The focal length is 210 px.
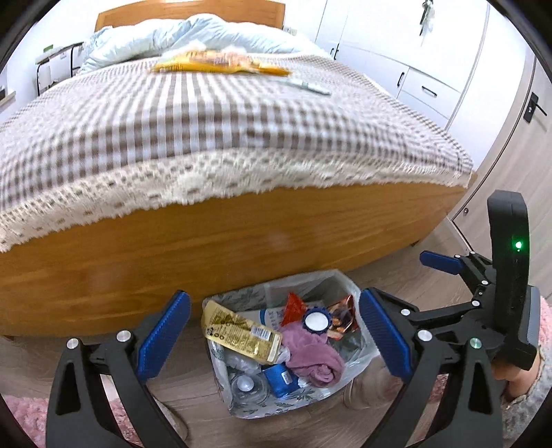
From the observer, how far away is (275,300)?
0.385 m

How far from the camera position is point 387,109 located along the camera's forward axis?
14.67 inches

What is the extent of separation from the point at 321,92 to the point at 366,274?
56.8cm

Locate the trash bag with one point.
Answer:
(362, 355)

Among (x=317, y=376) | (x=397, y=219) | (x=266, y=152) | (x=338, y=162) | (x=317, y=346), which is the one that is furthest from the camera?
(x=397, y=219)

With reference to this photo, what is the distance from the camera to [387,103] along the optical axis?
1.544 feet

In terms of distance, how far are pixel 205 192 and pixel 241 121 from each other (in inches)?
2.45

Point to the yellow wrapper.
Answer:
[220,63]

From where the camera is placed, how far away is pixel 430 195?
1.177 ft

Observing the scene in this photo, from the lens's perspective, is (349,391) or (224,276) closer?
(224,276)

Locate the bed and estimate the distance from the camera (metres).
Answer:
(207, 116), 0.139 metres

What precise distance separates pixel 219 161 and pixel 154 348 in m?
0.130

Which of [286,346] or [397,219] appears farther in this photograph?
[397,219]

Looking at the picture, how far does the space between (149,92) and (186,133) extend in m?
0.085

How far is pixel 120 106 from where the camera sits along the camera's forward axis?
0.124 m

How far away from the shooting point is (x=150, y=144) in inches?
5.05

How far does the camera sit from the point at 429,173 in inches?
10.65

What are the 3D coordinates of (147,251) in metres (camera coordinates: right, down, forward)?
(-0.124, 0.018, 0.183)

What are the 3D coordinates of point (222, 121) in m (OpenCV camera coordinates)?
(-0.039, -0.085, 0.144)

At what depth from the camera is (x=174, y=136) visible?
5.27 inches
